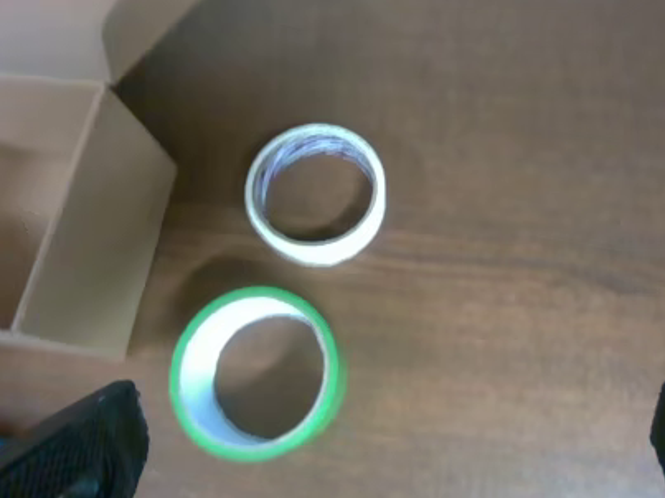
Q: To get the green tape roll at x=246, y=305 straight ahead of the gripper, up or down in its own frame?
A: Down
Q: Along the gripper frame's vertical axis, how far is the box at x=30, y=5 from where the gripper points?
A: 50 millimetres up
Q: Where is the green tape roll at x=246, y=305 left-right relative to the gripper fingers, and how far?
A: 92 millimetres left
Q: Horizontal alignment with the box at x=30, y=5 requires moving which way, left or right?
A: Left
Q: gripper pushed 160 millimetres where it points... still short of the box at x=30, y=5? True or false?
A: True
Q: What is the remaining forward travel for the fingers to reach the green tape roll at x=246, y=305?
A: Approximately 186 millimetres
